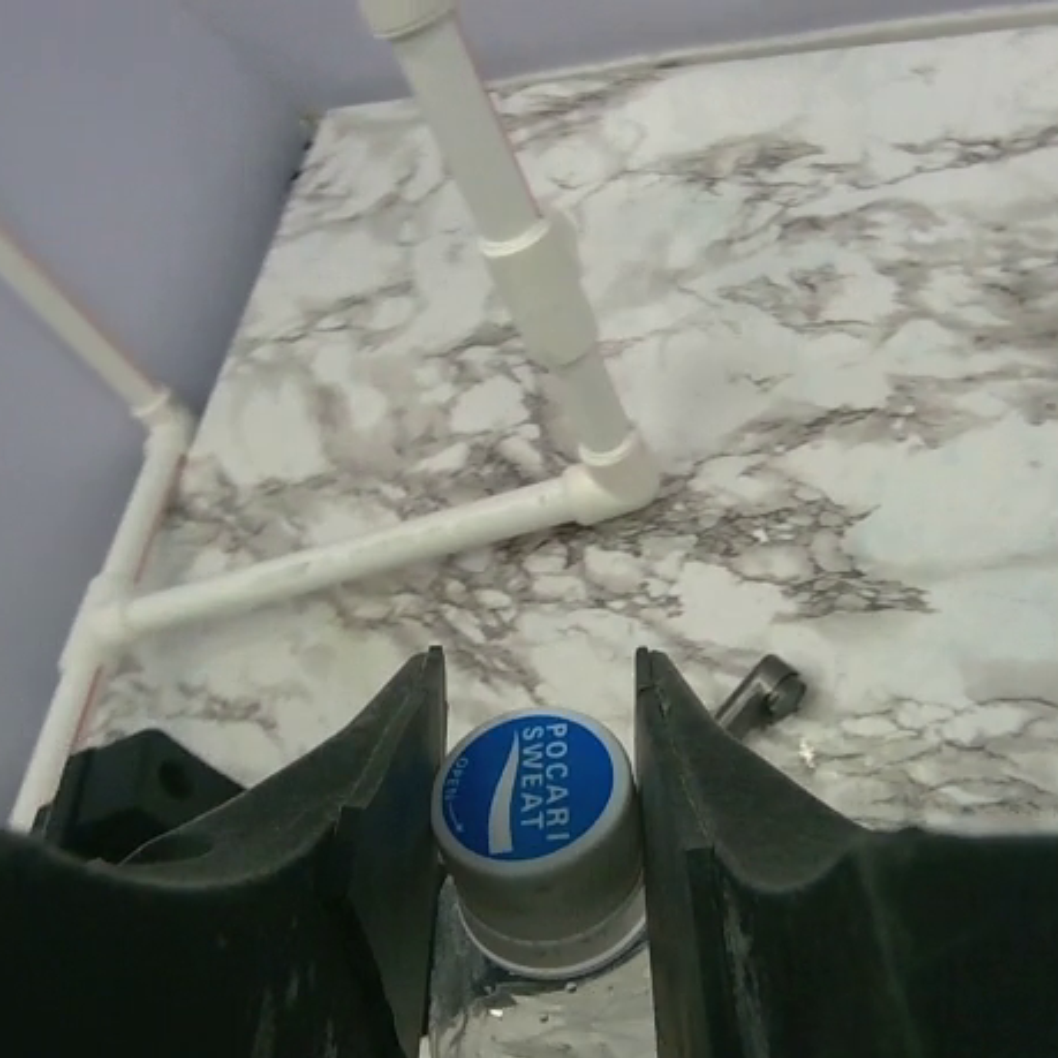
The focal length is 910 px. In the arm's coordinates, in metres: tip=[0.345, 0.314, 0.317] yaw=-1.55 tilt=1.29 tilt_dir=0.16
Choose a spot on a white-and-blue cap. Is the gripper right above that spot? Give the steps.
White-and-blue cap: pixel (538, 830)
Spot straight below the gripper: (884, 830)
Error right in the picture ≈ 0.009 m (as if seen from straight overhead; perspective puts the point's pixel left of the landing spot)
Error up in the picture ≈ -0.026 m
Picture right, in the arm's axes = (cos(yaw), sin(yaw)) = (cos(-1.55), sin(-1.55)) = (0.021, -1.000)
Picture up, in the arm's axes = (-sin(yaw), cos(yaw)) = (1.000, 0.021)
Move = error right × picture right + error up × picture up = 0.009 × (0.021, -1.000) + (-0.026) × (1.000, 0.021) = (-0.026, -0.010) m
Target = tip + move = (0.345, 0.314) + (-0.026, -0.010) = (0.319, 0.304) m
Distance to move = √((-0.026)² + (-0.010)²) = 0.028 m
Lined up (within 0.02 m)? 0.028 ≥ 0.02, so no
